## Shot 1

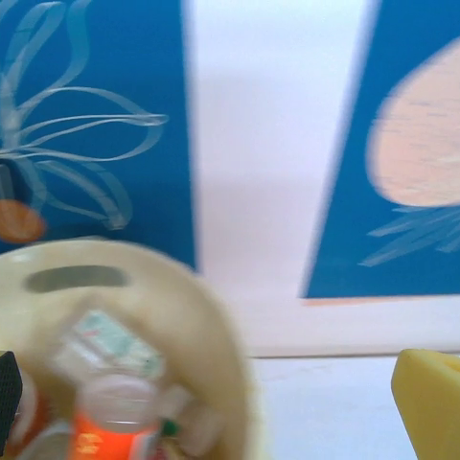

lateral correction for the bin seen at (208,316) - 0.4 cm to the right.
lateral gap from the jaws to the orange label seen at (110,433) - 6.3 cm to the left.
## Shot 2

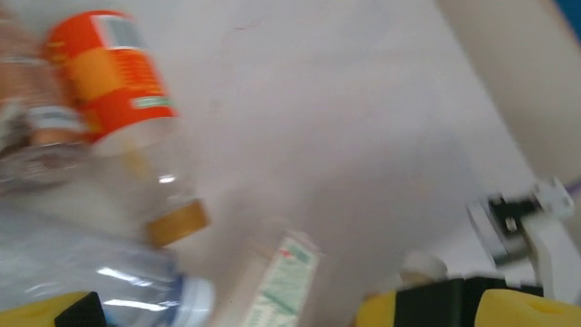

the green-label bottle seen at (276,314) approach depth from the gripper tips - 9.2 cm.
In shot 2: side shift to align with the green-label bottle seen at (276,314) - 0.6 cm to the left.
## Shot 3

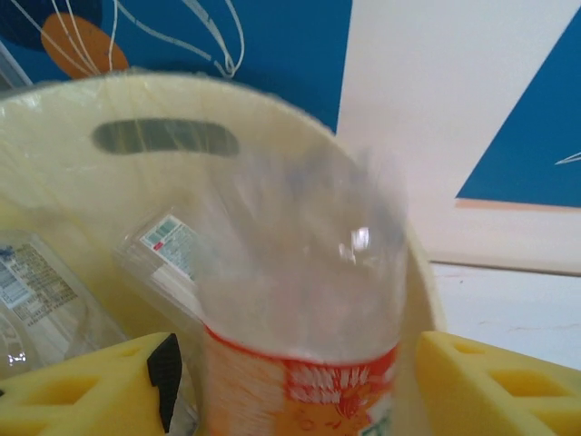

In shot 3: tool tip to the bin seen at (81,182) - 20.0 cm.
